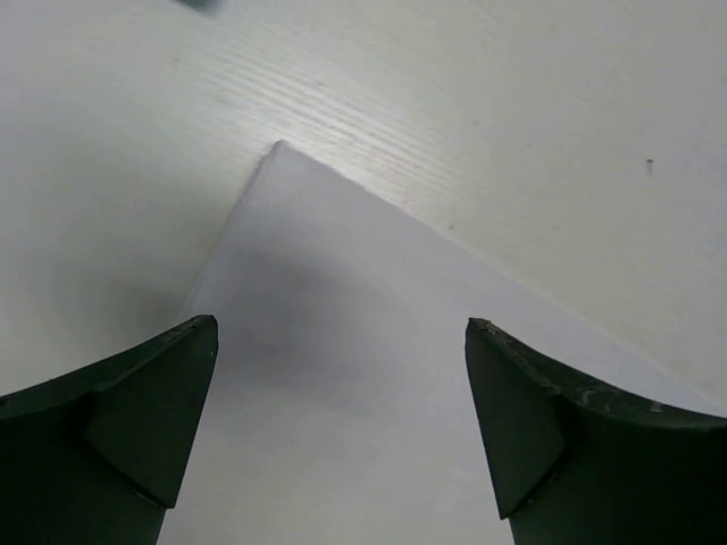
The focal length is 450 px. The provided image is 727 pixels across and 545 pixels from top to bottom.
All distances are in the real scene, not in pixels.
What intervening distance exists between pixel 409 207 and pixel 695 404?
0.28 meters

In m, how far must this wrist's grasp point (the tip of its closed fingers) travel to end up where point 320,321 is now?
0.11

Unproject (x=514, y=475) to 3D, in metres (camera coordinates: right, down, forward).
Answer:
(0.037, 0.046, 0.103)

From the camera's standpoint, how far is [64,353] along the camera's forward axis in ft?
0.77

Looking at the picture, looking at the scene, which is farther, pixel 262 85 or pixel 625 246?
pixel 625 246

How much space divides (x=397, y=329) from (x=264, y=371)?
83 millimetres

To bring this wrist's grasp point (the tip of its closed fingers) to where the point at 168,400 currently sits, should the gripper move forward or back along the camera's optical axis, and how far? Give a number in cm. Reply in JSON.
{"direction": "back", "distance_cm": 3.6}

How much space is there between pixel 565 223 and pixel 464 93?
10.5 cm

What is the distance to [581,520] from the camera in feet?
0.25

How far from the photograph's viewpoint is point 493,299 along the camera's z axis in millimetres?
281

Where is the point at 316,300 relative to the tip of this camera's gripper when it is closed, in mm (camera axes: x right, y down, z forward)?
(-17, -3, 107)

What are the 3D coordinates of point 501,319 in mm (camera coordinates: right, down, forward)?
(94, 27, 286)

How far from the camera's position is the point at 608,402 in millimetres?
78

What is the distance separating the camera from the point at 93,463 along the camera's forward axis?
0.08 m

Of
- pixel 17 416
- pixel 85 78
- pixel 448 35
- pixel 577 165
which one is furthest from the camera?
pixel 577 165

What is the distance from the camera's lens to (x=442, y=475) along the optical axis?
303mm

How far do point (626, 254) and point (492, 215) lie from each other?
10.6 cm

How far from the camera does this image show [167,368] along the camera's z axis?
0.371 ft

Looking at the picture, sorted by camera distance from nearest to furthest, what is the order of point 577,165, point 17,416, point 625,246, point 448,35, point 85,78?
point 17,416 < point 85,78 < point 448,35 < point 577,165 < point 625,246

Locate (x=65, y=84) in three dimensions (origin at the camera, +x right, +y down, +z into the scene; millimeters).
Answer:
(-136, -90, 207)

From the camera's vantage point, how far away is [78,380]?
0.296 ft

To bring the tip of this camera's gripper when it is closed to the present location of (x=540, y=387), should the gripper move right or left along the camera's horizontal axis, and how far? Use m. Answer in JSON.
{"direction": "right", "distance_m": 0.042}

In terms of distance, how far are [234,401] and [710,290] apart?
34.0cm

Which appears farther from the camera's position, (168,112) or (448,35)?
(448,35)

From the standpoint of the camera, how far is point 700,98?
0.28 m

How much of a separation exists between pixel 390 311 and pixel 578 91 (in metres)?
0.17
